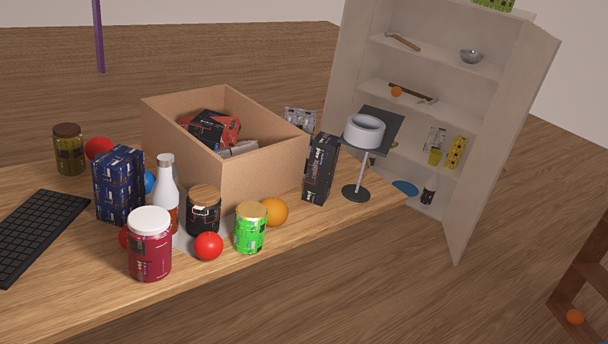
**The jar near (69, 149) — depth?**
That's 113.9 cm.

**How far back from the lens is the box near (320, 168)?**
Depth: 119.7 cm.

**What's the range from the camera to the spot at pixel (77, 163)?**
117.2 cm from the camera.

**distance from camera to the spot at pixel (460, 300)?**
228.6 cm, roughly.

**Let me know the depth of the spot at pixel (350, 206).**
Roughly 128.0 cm.

